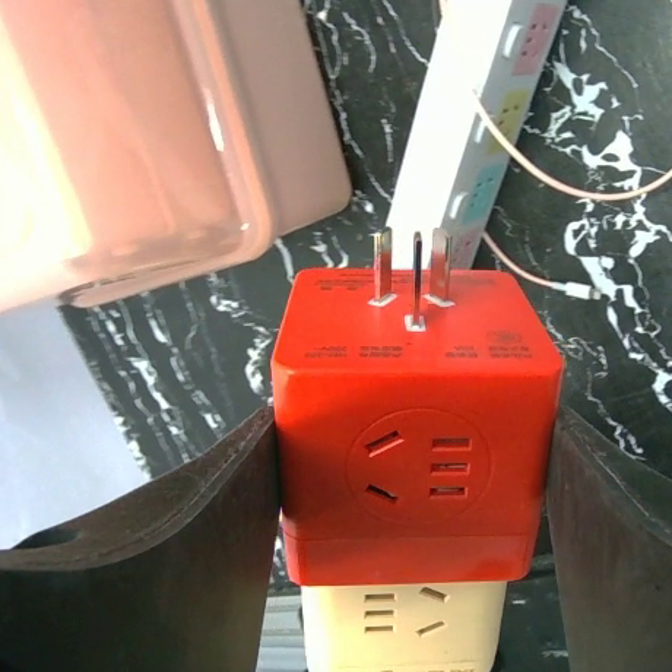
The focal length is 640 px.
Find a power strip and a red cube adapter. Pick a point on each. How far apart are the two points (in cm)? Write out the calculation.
Power strip: at (500, 21), depth: about 27.5 cm
Red cube adapter: at (418, 379), depth: about 12.5 cm
Offset in the image plane: about 15.1 cm
Depth offset = 27.5 - 12.5 = 15.0 cm
Distance = sqrt(offset in the image plane^2 + depth offset^2) = sqrt(15.1^2 + 15.0^2) = 21.3 cm
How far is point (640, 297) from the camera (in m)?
0.370
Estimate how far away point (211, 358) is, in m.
0.588
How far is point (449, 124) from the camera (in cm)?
30.3
